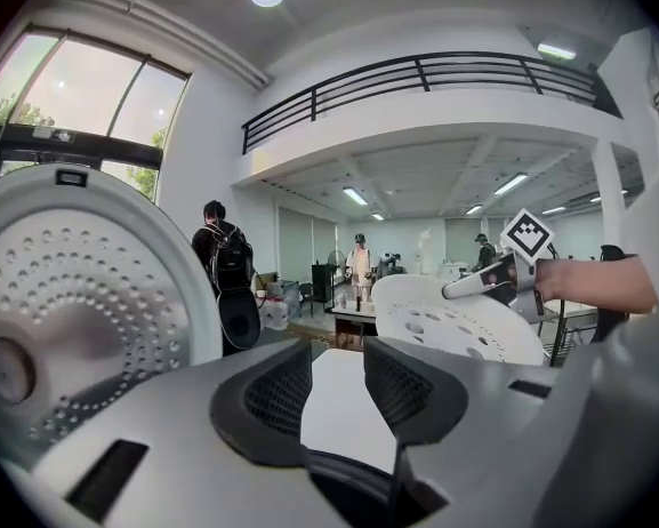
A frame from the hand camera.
closer: the surface at (x=275, y=281) or the tray at (x=456, y=322): The tray at (x=456, y=322).
the surface at (x=176, y=216) camera distance: 1.92 meters.
larger camera distance the surface at (x=182, y=309) or the surface at (x=224, y=222): The surface at (x=224, y=222).
nearer to lens (the surface at (x=361, y=407) / the surface at (x=402, y=220)): The surface at (x=361, y=407).
lens-to-surface at (x=302, y=280) distance: 4.55 meters.
